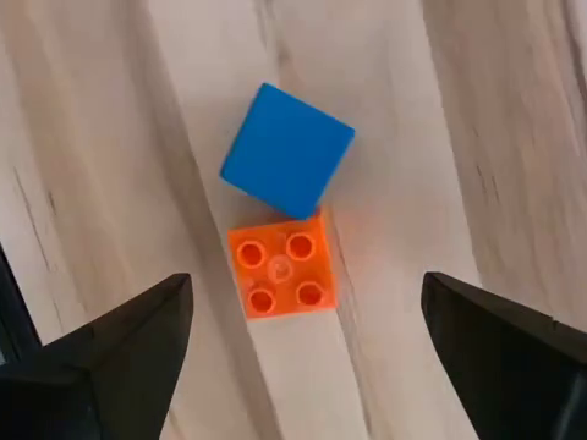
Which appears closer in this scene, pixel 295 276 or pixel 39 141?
pixel 295 276

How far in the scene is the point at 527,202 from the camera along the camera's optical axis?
13.9cm

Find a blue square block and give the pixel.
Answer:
[286,149]

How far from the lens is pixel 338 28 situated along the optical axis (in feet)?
0.435

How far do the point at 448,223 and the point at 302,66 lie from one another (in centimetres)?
7.5

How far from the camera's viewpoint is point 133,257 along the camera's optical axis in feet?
0.523

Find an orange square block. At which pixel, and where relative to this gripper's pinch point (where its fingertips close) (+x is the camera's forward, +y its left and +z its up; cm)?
[283, 265], offset (1.9, 0.9, 0.4)

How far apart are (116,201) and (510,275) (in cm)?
15.1

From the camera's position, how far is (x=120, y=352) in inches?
2.58

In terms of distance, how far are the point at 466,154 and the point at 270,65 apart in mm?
74

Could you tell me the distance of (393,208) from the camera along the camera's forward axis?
14.4 centimetres

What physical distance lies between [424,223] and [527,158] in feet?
0.128

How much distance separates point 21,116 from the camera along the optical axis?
0.151m

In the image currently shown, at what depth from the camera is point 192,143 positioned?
146 mm

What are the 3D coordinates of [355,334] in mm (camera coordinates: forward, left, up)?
(156, -24, -45)

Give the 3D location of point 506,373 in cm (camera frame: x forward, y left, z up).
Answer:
(7.5, -4.0, -2.9)

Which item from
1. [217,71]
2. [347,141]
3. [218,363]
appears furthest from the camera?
[218,363]

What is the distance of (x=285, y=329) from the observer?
0.159 metres

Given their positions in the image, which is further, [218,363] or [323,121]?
[218,363]
